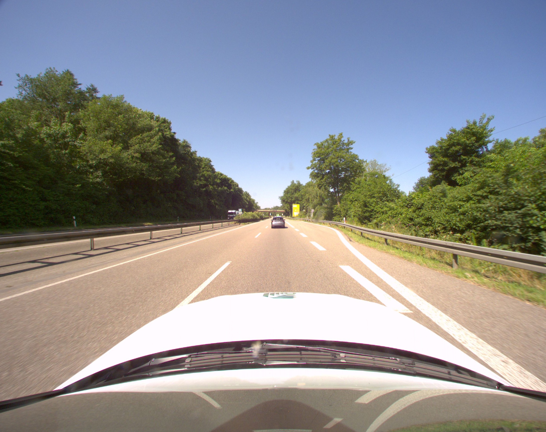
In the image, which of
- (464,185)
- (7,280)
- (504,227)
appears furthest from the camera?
(464,185)

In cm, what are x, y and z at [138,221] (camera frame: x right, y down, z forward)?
(-2261, 103, 3338)

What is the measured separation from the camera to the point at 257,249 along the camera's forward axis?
974 cm

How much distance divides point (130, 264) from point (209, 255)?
8.40ft

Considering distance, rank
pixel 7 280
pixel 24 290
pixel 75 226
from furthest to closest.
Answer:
pixel 75 226 > pixel 7 280 > pixel 24 290

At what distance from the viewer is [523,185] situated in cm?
582

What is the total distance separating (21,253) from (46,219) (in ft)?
63.3

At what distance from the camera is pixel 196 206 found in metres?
56.9

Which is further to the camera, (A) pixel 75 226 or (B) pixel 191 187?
(B) pixel 191 187

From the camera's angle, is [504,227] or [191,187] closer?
[504,227]

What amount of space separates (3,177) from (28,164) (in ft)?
9.00

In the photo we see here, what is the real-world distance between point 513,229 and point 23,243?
1407cm

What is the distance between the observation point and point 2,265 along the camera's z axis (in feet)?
19.6

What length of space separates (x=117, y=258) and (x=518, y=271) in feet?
40.0

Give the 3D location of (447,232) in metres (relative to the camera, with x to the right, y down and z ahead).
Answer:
(6.65, 0.67, 7.97)

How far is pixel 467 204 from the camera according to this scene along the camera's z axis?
815 centimetres

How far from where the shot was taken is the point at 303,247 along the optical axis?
32.6 feet

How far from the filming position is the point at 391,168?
59998 mm

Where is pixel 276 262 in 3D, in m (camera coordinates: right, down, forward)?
(-0.02, 1.56, 6.83)

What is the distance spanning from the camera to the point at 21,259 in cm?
673

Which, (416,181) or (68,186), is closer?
(68,186)

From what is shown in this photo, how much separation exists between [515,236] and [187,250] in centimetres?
1160

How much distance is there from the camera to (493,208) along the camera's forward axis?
21.1ft
